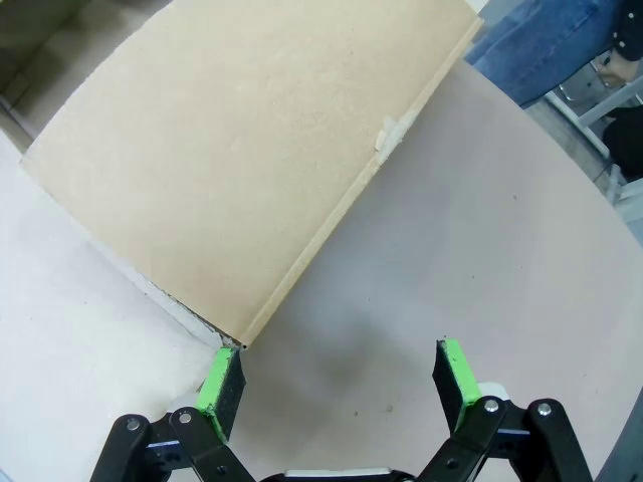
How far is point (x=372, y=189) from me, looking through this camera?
0.265m

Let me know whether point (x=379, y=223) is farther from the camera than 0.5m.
No

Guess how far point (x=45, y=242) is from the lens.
0.134m

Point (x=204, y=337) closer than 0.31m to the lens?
Yes

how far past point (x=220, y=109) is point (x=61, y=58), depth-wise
0.117m

